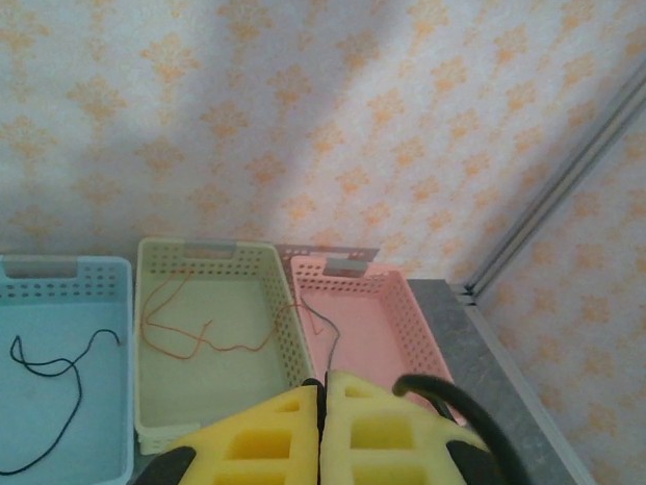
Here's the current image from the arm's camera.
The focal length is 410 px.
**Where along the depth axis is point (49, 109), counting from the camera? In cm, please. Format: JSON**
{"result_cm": 44.4}

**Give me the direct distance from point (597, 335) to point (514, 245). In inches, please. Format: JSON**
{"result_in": 8.8}

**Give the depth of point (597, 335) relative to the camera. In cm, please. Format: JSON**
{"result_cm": 72.0}

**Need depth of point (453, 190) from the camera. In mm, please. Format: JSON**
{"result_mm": 728}

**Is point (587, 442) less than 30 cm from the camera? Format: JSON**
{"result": false}

